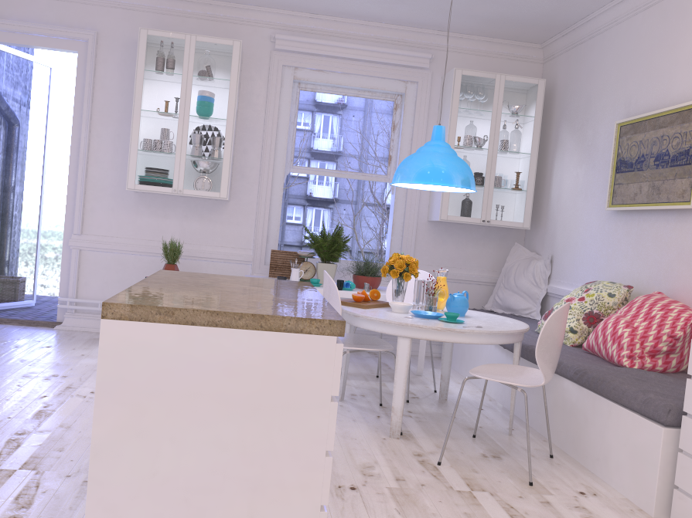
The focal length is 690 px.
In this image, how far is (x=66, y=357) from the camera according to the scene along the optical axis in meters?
4.83

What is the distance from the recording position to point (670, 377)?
11.5 ft

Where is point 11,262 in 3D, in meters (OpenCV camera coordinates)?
(-3.19, 0.04, 6.49)

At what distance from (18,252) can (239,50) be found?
2978 millimetres

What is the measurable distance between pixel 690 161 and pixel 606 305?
998 millimetres

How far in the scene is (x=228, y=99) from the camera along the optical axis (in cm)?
559

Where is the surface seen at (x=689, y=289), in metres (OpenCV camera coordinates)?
(1.98, 0.18, 3.99)

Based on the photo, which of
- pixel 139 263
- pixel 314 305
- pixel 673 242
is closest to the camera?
pixel 314 305

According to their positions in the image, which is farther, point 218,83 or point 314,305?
point 218,83

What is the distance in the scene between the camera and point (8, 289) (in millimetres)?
6497

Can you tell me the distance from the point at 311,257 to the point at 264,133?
48.1 inches

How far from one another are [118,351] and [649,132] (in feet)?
12.4

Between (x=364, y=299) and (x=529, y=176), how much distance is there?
97.6 inches

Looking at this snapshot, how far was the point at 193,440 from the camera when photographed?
1.86m

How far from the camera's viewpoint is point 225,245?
19.9ft

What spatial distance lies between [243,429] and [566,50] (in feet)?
16.7

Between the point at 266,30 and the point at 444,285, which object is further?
the point at 266,30

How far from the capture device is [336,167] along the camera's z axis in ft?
20.6

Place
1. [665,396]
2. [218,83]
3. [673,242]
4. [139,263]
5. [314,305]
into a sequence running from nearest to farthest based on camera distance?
[314,305] < [665,396] < [673,242] < [218,83] < [139,263]

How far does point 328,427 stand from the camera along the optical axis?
6.26ft

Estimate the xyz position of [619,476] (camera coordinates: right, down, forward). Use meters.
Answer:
(1.27, 1.01, 3.20)

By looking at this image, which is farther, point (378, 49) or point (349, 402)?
point (378, 49)

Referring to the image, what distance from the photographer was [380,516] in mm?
2662
